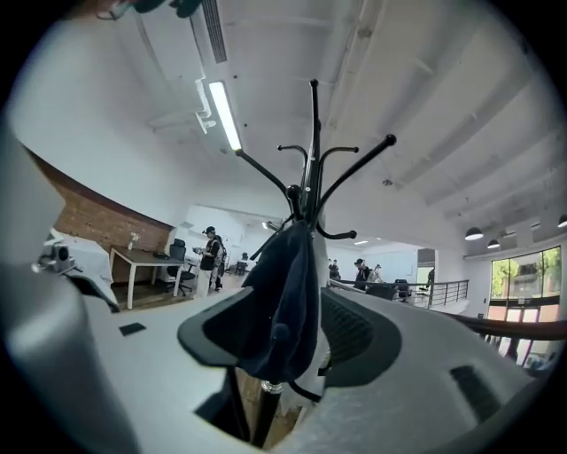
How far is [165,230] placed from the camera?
8.195ft

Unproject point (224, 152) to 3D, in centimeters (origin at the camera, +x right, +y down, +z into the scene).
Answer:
(-135.0, -161.7, 267.7)

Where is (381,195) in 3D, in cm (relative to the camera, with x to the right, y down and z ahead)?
(259.3, -76.9, 307.5)

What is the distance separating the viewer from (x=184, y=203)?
2.861 m

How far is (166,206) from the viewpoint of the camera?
2.358m

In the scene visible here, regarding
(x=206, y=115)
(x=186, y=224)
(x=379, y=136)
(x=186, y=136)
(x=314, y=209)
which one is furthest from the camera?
(x=186, y=224)

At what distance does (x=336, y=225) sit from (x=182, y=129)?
4.016 metres

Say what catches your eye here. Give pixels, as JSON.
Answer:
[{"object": "bag", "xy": [283, 302]}]

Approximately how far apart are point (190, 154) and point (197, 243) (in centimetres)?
237.4

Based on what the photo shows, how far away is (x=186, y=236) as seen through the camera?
303.9cm

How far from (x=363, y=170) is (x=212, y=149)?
11.371ft

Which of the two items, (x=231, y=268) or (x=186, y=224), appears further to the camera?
(x=231, y=268)

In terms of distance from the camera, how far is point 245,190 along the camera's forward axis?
3192 mm

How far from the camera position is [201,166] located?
313.5 cm

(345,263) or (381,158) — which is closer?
(381,158)

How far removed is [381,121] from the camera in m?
1.587

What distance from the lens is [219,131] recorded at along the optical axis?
2101 millimetres

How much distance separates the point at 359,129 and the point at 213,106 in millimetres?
2302
